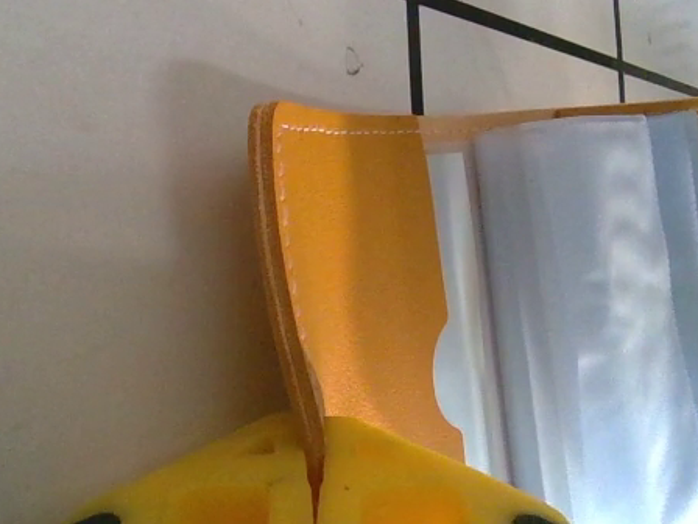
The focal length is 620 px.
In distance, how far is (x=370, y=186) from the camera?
110 millimetres

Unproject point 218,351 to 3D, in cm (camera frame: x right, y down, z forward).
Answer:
(-2.0, 1.4, 9.3)

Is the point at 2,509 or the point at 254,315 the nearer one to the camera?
the point at 2,509

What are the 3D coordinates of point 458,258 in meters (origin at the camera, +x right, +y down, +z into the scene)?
(0.022, -0.001, 0.129)

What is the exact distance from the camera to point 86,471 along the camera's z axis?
7.9 centimetres

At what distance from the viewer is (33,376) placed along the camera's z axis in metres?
0.074

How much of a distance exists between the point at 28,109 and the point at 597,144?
0.381ft

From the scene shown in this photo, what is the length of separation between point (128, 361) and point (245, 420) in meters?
0.022

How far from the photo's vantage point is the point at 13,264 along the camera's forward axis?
7.2 centimetres

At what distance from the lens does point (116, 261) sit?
0.268 ft

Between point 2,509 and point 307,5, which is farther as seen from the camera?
point 307,5

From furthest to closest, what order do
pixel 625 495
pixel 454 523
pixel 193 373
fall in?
pixel 625 495 > pixel 193 373 > pixel 454 523

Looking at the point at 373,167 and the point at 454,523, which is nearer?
the point at 454,523

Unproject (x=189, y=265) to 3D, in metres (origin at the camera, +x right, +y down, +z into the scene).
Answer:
(-0.024, 0.001, 0.089)

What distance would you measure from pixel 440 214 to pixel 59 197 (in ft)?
0.241

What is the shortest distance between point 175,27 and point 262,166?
27mm

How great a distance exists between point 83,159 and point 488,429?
0.317 feet

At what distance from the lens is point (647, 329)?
14.2 centimetres

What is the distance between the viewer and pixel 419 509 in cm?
7.5

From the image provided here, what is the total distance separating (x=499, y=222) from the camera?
0.135 metres

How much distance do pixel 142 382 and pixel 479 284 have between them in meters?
0.075

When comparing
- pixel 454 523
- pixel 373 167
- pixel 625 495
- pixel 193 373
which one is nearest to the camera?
pixel 454 523

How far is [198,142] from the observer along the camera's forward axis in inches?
3.55
